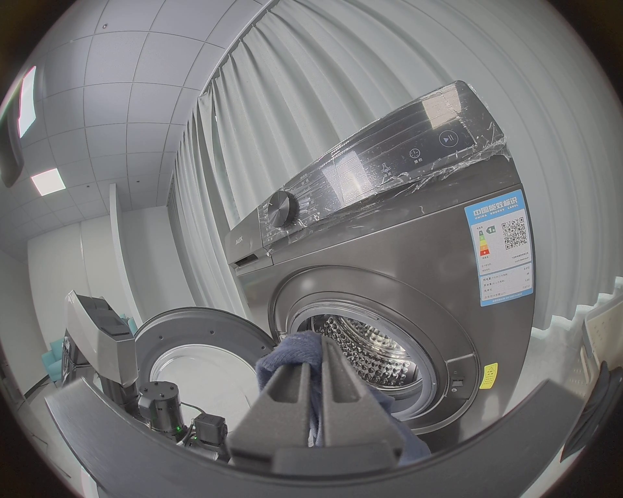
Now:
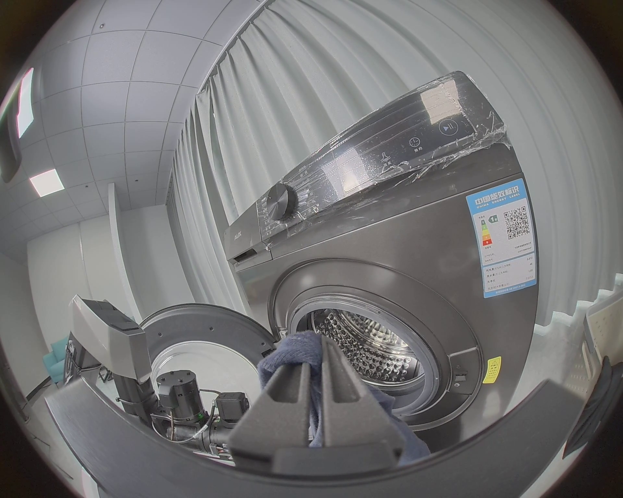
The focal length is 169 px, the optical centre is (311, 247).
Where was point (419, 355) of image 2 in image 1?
[417, 360]
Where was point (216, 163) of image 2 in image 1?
[217, 166]
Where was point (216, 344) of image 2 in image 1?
[216, 347]
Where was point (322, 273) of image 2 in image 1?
[322, 279]
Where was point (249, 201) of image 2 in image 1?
[250, 206]
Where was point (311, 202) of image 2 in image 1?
[312, 210]
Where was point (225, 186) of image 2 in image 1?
[226, 189]
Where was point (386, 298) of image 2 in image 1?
[385, 305]
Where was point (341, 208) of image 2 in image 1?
[341, 217]
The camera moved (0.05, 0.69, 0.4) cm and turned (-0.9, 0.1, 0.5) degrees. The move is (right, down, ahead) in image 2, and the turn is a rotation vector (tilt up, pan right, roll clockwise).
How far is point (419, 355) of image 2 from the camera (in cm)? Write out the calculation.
Same point in image 1: (417, 360)
Lens distortion: too large to triangulate
Estimated depth ≈ 19.1 cm
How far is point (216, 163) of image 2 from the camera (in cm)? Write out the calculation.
Same point in image 1: (217, 166)
Lens distortion: too large to triangulate
Estimated depth ≈ 125.3 cm
